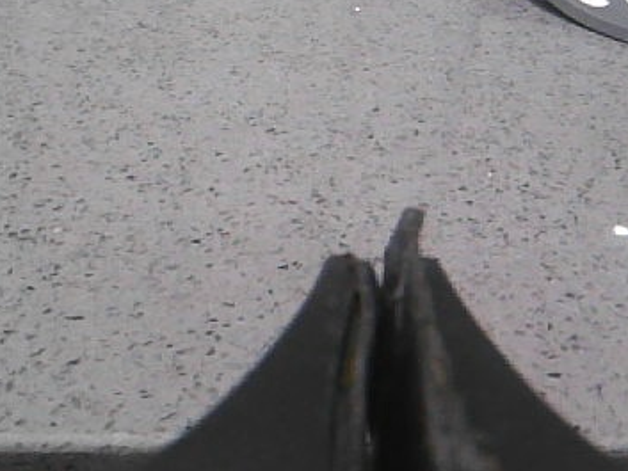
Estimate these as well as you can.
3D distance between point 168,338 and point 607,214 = 0.137 meters
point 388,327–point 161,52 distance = 0.246 meters
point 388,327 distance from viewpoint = 0.119 meters
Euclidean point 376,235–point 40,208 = 0.094 meters
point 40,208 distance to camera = 0.253 meters
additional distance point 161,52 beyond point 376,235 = 0.089 meters
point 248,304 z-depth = 0.225 meters
